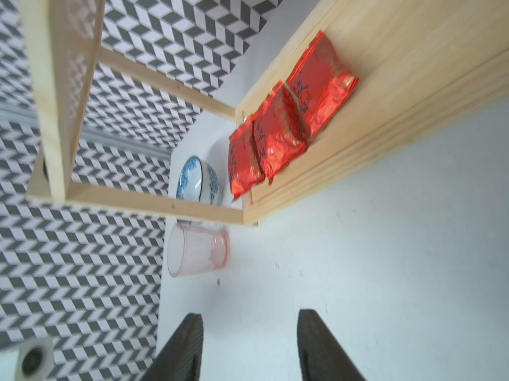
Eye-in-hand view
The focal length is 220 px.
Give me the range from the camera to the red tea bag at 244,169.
~0.258 metres
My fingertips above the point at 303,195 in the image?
no
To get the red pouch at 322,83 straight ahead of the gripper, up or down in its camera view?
up
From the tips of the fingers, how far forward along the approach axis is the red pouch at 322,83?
~0.148 metres
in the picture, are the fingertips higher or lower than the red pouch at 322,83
lower
